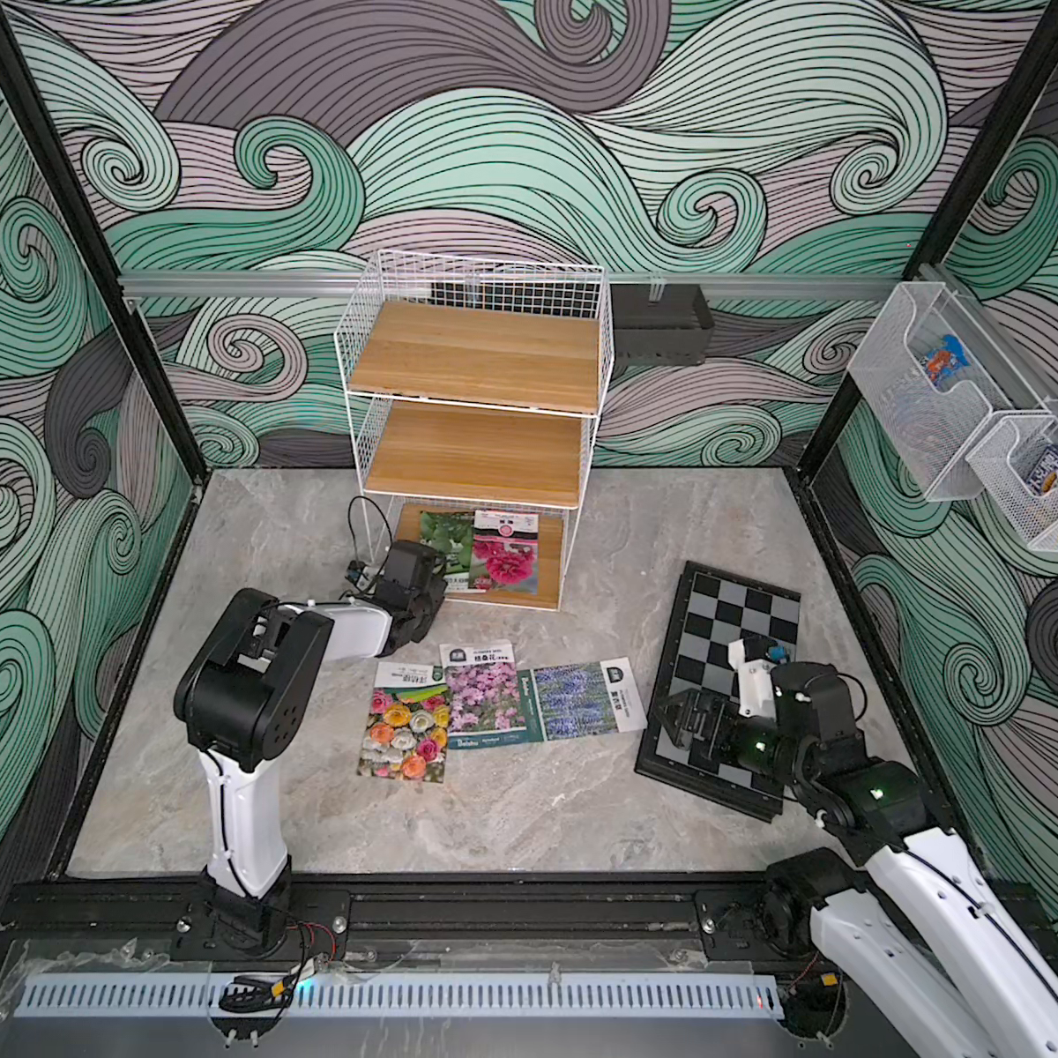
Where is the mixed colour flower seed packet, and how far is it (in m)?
(405, 738), 0.897 m
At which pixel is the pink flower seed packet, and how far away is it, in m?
(492, 702), 0.929 m
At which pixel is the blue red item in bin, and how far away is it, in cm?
(941, 363), 85.2 cm
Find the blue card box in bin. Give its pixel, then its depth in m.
(1057, 467), 0.682 m
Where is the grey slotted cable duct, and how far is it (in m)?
(719, 994), 0.713 m
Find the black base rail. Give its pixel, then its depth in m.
(661, 916), 0.769 m
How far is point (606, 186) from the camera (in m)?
0.880
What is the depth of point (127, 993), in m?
0.712
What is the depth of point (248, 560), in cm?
110.7
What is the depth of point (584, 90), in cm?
79.2
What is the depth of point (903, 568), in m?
1.011
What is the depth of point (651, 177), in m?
0.868
